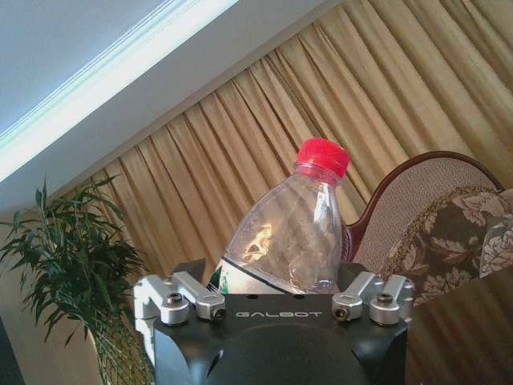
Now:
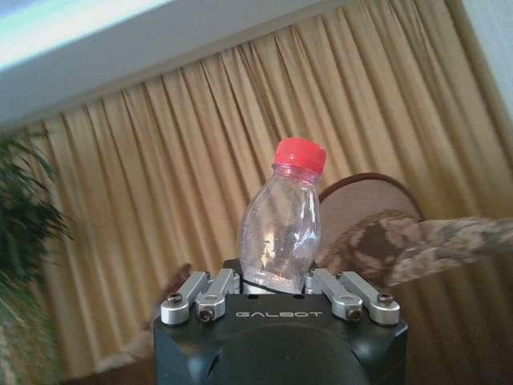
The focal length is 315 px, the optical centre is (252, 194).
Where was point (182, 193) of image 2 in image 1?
[239, 210]
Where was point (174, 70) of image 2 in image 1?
[209, 94]
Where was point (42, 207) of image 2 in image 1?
[119, 246]
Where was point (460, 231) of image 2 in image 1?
out of view
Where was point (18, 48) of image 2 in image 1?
[75, 110]
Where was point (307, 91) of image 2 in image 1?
[343, 82]
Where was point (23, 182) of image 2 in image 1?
[99, 226]
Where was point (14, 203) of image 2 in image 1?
[95, 247]
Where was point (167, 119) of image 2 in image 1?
[211, 142]
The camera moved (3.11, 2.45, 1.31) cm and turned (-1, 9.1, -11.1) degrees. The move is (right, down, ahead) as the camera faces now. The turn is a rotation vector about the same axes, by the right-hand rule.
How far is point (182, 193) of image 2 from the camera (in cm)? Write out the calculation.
Same point in image 1: (239, 210)
Lens distortion: small
Without the rotation = (239, 210) rotated by (1, -9.1, 11.1) degrees = (186, 197)
Disparity in x = 186 − 182 = 4 px, too small to triangulate
Depth ≈ 236.8 cm
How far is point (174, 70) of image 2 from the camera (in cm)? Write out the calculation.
Same point in image 1: (209, 94)
Lens distortion: small
Without the rotation = (209, 94) rotated by (1, -9.1, 11.1) degrees = (178, 73)
Disparity in x = 178 − 174 = 4 px, too small to triangulate
Depth ≈ 242.9 cm
